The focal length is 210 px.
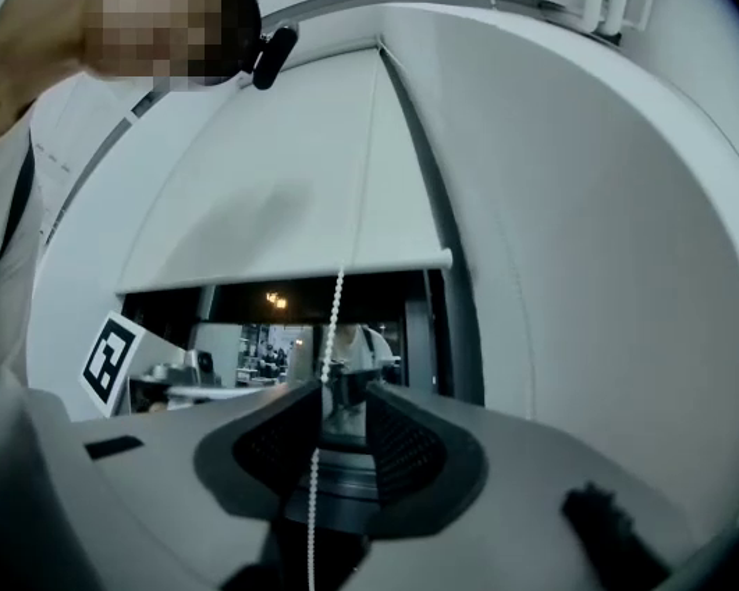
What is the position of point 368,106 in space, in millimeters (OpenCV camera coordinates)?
(8, -425, 368)

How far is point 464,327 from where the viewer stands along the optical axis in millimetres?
235

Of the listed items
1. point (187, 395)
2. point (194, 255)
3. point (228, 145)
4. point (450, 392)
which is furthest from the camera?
point (228, 145)

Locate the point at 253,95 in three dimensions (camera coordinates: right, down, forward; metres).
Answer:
(-0.438, -0.787, 0.535)

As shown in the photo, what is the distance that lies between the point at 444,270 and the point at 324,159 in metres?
0.28

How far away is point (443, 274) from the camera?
0.26 metres

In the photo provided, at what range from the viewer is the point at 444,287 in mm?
254

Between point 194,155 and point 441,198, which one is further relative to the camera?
point 194,155

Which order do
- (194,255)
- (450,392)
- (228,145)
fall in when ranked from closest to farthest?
(450,392) → (194,255) → (228,145)

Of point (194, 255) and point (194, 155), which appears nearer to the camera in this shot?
point (194, 255)

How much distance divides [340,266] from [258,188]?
0.793 ft

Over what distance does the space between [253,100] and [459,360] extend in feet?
3.20

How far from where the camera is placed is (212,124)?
1.655 ft

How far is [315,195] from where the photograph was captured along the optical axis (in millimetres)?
290

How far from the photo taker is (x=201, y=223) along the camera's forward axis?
324 millimetres

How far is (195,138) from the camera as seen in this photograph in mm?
484

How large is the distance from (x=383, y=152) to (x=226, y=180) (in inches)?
13.38

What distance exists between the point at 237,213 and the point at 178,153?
0.53m

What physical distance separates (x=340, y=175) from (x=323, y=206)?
0.07 metres

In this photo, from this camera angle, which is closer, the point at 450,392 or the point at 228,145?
the point at 450,392

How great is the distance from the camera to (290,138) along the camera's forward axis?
1.187 feet

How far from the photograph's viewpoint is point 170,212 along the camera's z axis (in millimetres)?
365

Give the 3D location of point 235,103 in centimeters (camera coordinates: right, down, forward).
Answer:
(-52.3, -77.2, 54.0)
